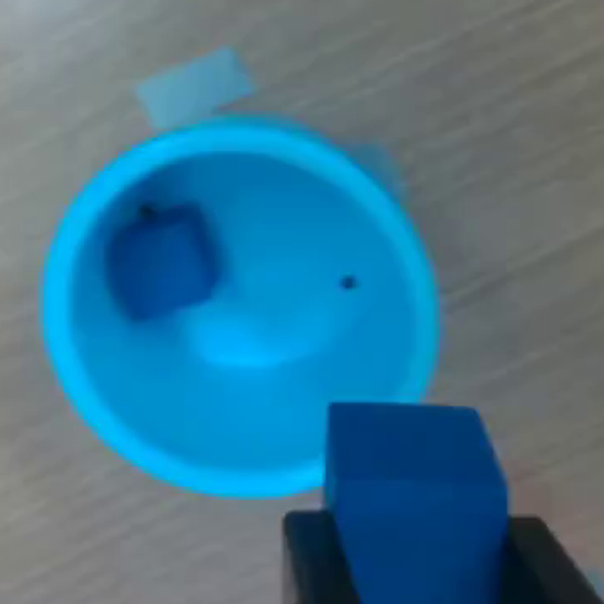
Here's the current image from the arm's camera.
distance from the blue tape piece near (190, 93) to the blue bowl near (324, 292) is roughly eight centimetres
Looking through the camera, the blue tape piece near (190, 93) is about thirty-two centimetres away.
